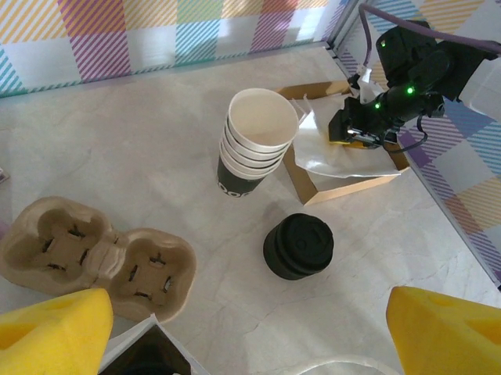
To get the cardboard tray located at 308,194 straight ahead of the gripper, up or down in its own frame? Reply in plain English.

In the gripper frame, the vertical direction toward the cardboard tray located at 308,194 is down.

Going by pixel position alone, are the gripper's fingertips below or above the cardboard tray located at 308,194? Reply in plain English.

The gripper's fingertips appear below the cardboard tray located at 308,194 in the photo.

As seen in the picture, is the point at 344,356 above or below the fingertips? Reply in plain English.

The point at 344,356 appears below the fingertips in the picture.

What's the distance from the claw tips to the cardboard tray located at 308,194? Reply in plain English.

Measured from the fingertips, the cardboard tray located at 308,194 is 432 mm away.

